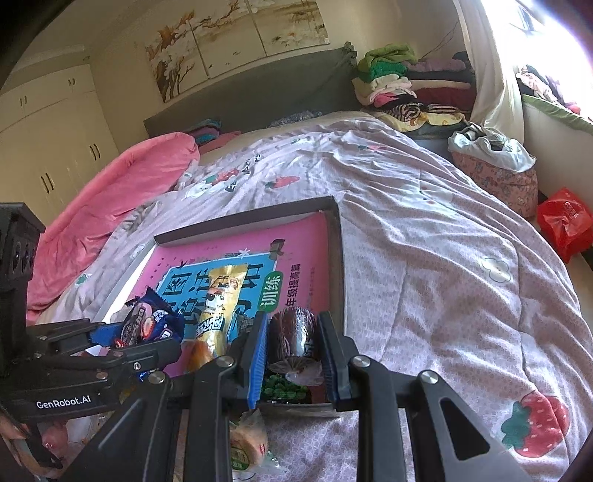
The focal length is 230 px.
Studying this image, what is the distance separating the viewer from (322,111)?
1623 millimetres

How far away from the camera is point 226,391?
0.06m

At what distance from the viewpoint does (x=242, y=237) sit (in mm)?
298

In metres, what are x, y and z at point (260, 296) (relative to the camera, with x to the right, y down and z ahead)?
(-0.031, 0.034, 0.208)

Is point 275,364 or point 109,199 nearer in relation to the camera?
point 275,364

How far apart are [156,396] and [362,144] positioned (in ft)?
2.04

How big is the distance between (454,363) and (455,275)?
7.1 centimetres

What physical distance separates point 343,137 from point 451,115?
43.07 inches

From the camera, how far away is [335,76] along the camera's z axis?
1.42 metres

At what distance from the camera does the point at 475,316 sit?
0.13m

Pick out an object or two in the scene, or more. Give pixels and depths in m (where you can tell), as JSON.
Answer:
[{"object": "dark snack pack", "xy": [292, 333], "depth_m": 0.103}, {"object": "curtained bright window", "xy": [519, 37]}]

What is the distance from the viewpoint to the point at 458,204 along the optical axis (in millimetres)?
220

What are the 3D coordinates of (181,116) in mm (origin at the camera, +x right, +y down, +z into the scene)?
(-1139, -1438, 1752)

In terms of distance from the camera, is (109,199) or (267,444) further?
(109,199)

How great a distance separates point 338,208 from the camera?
23.2 centimetres

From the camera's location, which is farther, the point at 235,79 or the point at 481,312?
the point at 235,79

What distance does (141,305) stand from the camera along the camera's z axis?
143mm

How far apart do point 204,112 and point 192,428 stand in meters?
2.37
